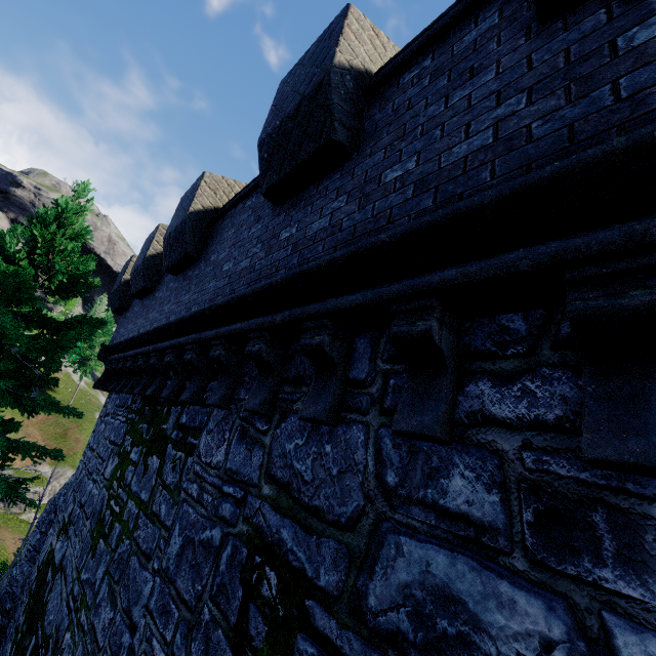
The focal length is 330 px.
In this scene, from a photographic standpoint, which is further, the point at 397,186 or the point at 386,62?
the point at 386,62

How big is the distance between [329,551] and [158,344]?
532cm

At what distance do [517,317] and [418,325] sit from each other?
1.94 feet

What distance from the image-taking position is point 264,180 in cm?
402

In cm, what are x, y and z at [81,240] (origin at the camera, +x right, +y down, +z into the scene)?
(-843, -300, 1121)

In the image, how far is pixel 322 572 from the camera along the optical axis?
2.33 metres

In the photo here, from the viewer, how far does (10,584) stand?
9.18 metres

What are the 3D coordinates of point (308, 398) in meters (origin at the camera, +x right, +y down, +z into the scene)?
(-0.18, 0.62, 2.90)

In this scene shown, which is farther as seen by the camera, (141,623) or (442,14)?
(141,623)

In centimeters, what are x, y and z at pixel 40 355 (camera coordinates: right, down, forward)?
(-870, 82, 993)

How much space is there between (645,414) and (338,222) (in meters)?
2.42

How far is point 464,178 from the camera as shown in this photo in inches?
81.3

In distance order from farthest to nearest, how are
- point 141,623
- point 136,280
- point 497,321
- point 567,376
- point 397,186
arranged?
point 136,280, point 141,623, point 397,186, point 497,321, point 567,376

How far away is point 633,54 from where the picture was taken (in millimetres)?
1572

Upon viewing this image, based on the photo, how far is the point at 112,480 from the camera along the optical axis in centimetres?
668

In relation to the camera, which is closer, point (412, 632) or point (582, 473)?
point (582, 473)

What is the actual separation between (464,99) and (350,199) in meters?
1.11

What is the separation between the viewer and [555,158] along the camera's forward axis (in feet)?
5.48

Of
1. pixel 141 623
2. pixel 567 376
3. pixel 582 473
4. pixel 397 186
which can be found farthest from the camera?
pixel 141 623

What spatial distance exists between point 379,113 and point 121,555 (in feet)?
22.5

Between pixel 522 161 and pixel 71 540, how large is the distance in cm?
1025

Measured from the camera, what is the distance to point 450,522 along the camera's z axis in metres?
1.85

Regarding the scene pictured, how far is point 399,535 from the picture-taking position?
2.03m
